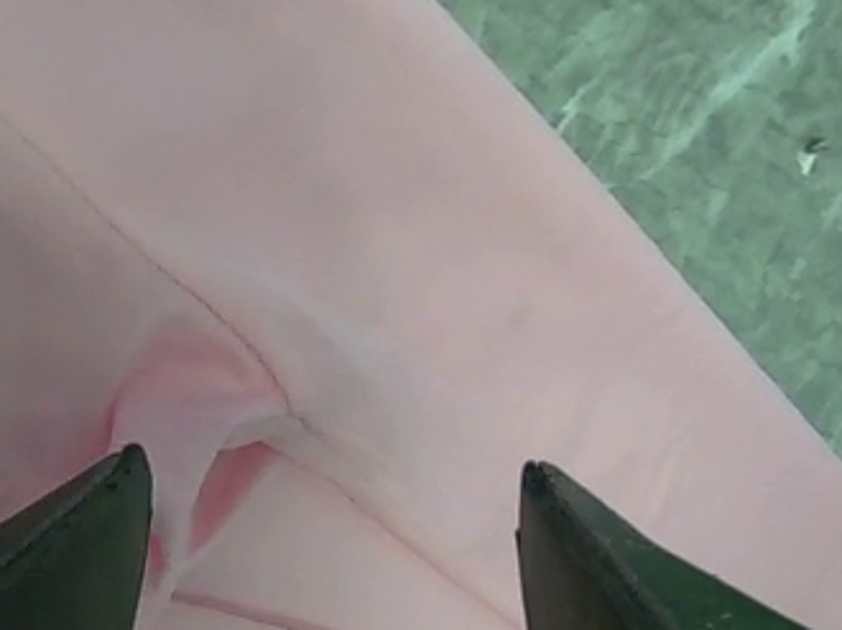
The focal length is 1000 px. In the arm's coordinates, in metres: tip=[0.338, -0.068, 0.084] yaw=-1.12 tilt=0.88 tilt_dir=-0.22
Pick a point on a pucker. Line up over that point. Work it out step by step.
Pucker: pixel (197, 419)
Where the gripper would land: (153, 389)
Offset right in the picture: about 0.009 m
Offset up in the picture: about -0.007 m
Picture right, in the arm's axes = (cos(yaw), sin(yaw)) = (cos(-1.12), sin(-1.12)) = (0.436, -0.900)
Picture up, in the arm's axes = (-sin(yaw), cos(yaw)) = (0.900, 0.436)
Move = offset right * picture right + offset up * picture up = 0.009 * (0.436, -0.900) + (-0.007) * (0.900, 0.436) = (-0.002, -0.011) m
New position = tip + move = (0.338, -0.068) + (-0.002, -0.011) = (0.336, -0.079) m
Length of the move = sqrt((-0.002)^2 + (-0.011)^2) = 0.011 m
Already lined up (within 0.02 m)? 0.011 < 0.02, so yes
